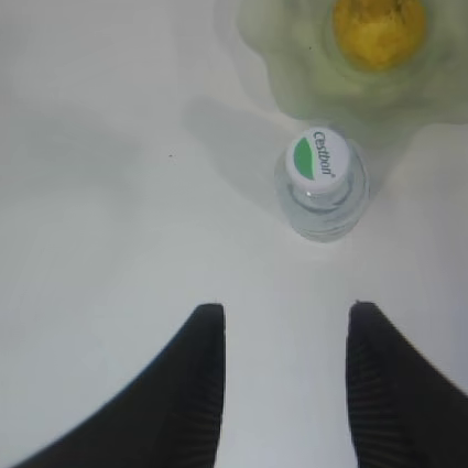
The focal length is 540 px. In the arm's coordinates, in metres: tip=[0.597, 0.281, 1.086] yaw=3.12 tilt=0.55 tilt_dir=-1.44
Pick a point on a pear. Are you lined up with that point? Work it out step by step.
Pear: pixel (378, 13)
Going straight down, the gripper lands at: (314, 310)
Gap right in the image: about 0.047 m
Gap up in the image: about 0.212 m
Image right, in the arm's axes = (cos(yaw), sin(yaw)) = (cos(3.12), sin(3.12)) = (-1.000, 0.022)
Image up, in the arm's axes = (-sin(yaw), cos(yaw)) = (-0.022, -1.000)
Move = gap right * image right + gap up * image up = 0.047 * (-1.000, 0.022) + 0.212 * (-0.022, -1.000) = (-0.052, -0.211) m
Goal = tip + move = (0.597, 0.281) + (-0.052, -0.211) = (0.545, 0.070) m
Distance to move = sqrt((-0.052)^2 + (-0.211)^2) = 0.217 m
Lined up (within 0.02 m)? 0.217 >= 0.02, so no
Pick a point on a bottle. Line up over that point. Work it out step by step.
Bottle: pixel (322, 180)
Going straight down, the gripper lands at: (314, 310)
Gap right in the image: about 0.008 m
Gap up in the image: about 0.066 m
Image right, in the arm's axes = (cos(yaw), sin(yaw)) = (cos(3.12), sin(3.12)) = (-1.000, 0.022)
Image up, in the arm's axes = (-sin(yaw), cos(yaw)) = (-0.022, -1.000)
Move = gap right * image right + gap up * image up = 0.008 * (-1.000, 0.022) + 0.066 * (-0.022, -1.000) = (-0.009, -0.066) m
Goal = tip + move = (0.597, 0.281) + (-0.009, -0.066) = (0.588, 0.215) m
Distance to move = sqrt((-0.009)^2 + (-0.066)^2) = 0.067 m
Lined up before the move (within 0.02 m)? 0.067 >= 0.02, so no
